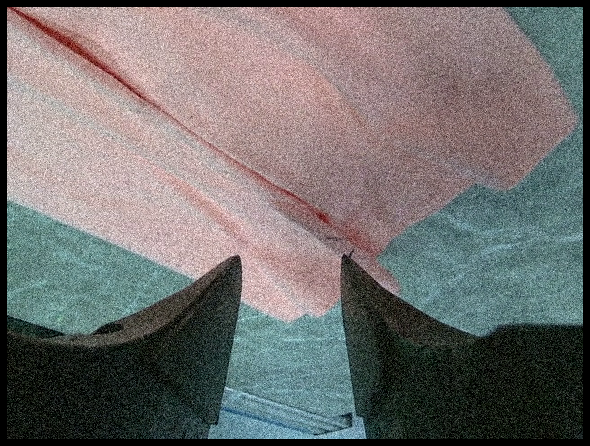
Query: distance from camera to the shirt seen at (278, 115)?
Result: 14.0 centimeters.
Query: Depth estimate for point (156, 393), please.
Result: 6.6 centimeters.
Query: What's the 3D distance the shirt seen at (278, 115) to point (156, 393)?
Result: 10.7 centimeters.
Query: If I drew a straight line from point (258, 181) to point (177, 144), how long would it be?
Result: 3.7 centimeters.
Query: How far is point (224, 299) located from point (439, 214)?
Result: 12.2 centimeters.
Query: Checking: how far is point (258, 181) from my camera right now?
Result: 15.8 centimeters.
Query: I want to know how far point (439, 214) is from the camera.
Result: 18.5 centimeters.
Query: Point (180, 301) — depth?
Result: 9.6 centimeters.
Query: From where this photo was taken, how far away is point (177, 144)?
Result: 14.8 centimeters.
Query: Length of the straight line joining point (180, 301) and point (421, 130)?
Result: 10.5 centimeters.
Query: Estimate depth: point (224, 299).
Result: 11.8 centimeters.
